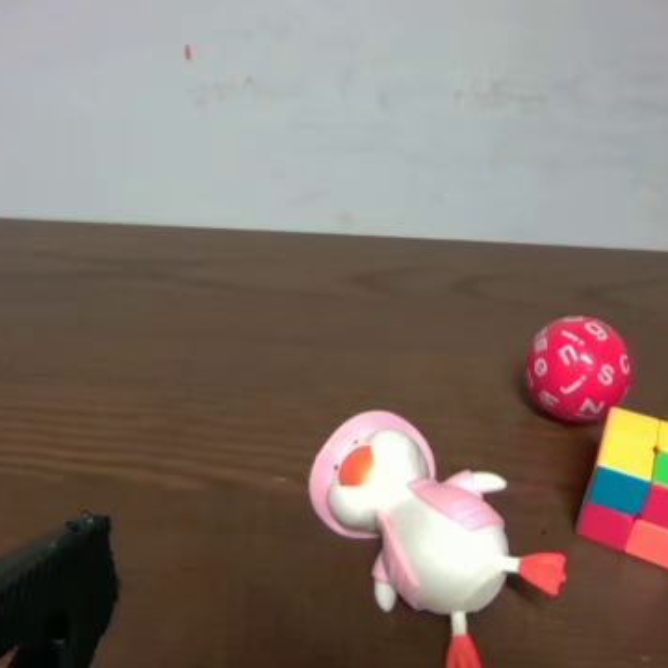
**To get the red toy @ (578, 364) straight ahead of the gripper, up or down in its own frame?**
Shift down.

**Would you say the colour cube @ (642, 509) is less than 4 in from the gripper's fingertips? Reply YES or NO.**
NO.

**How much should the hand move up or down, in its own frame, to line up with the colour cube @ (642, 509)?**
The gripper should go 12.2 cm down.

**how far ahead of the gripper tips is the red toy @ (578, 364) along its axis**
About 23.2 cm, forward only.

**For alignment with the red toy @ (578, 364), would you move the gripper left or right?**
Confirmed: right.

